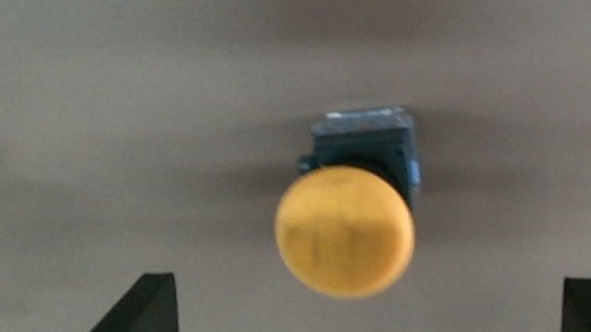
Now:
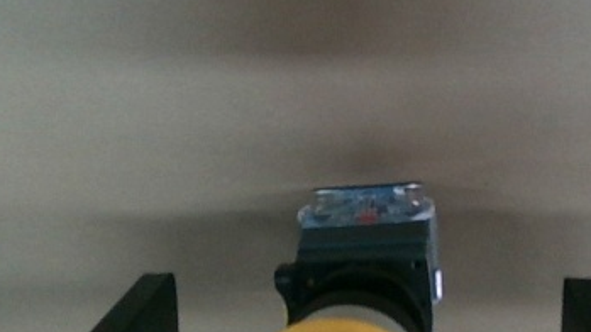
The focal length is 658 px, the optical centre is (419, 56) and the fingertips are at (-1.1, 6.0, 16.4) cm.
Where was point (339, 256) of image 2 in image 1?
[343, 150]
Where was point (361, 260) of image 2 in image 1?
[358, 150]
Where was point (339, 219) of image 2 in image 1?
[343, 129]
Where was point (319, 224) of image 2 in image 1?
[328, 132]
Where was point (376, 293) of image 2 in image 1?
[368, 163]
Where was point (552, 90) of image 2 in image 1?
[500, 37]
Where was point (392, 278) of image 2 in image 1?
[379, 159]
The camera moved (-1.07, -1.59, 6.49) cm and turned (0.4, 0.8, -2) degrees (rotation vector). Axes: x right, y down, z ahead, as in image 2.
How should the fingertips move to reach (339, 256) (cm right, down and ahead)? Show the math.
Match in image 1: (343, 150)
Lens distortion: small
With the camera's turn undone = (343, 150) rotated by (-0.4, -0.8, 2) degrees = (330, 152)
Shift in y = 152 − 256 = -104 px
Pixels from centre = 152 − 56 = 96 px
Depth = (focal length × move down − pixels from centre × move ahead) / shift = (658 × (-1.59) − 96 × 6.49) / (-104) = (-1046.22 − 623.04) / (-104) = -1669.26 / (-104) = 16.1 cm
Right of the camera = (x − centre x) × depth / focal length = (339 − 419) × 16.1 / 658 = -2.0 cm
Down from the camera = (y − centre y) × depth / focal length = (256 − 56) × 16.1 / 658 = 4.9 cm
Offset = (right, down, depth) − fingertips = (-2.0, 4.9, 16.1) − (-1.1, 6.0, 16.4) = (-0.9, -1.1, -0.3) cm
Would closing now pinch that exact spot? maybe
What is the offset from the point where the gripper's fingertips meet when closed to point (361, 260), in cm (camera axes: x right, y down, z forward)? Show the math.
Match in image 1: (358, 150)
Lens distortion: small
With the camera's turn undone = (358, 150) rotated by (-0.4, -0.8, 2) degrees = (345, 152)
Shift in y = 152 − 260 = -108 px
Pixels from centre = 152 − 56 = 96 px
Depth = (focal length × move down − pixels from centre × move ahead) / shift = (658 × (-1.59) − 96 × 6.49) / (-108) = (-1046.22 − 623.04) / (-108) = -1669.26 / (-108) = 15.5 cm
Right of the camera = (x − centre x) × depth / focal length = (361 − 419) × 15.5 / 658 = -1.4 cm
Down from the camera = (y − centre y) × depth / focal length = (260 − 56) × 15.5 / 658 = 4.8 cm
Offset = (right, down, depth) − fingertips = (-1.4, 4.8, 15.5) − (-1.1, 6.0, 16.4) = (-0.3, -1.2, -0.9) cm
Would closing now pinch that exact spot? maybe
